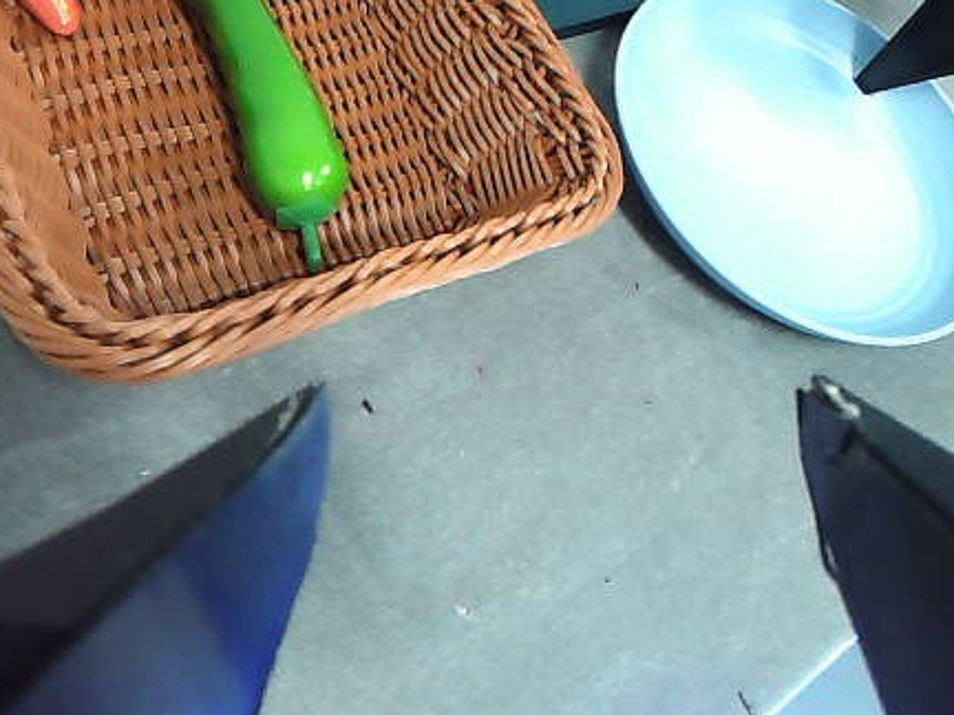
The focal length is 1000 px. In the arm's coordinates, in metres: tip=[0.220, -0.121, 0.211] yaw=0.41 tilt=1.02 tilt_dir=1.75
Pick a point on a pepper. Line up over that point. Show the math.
Pepper: at (246, 67)
Going straight down, the gripper lands at: (334, 692)
Gap right in the image ≈ -0.060 m
Gap up in the image ≈ 0.178 m
Image right, in the arm's axes = (cos(yaw), sin(yaw)) = (cos(0.41), sin(0.41)) = (0.917, 0.399)
Image up, in the arm's axes = (-sin(yaw), cos(yaw)) = (-0.399, 0.917)
Move = gap right * image right + gap up * image up = -0.060 * (0.917, 0.399) + 0.178 * (-0.399, 0.917) = (-0.126, 0.139) m
Target = tip + move = (0.220, -0.121) + (-0.126, 0.139) = (0.094, 0.018) m
Length of the move = sqrt((-0.126)^2 + 0.139^2) = 0.188 m
Lined up before the move (within 0.02 m)? 0.188 >= 0.02, so no
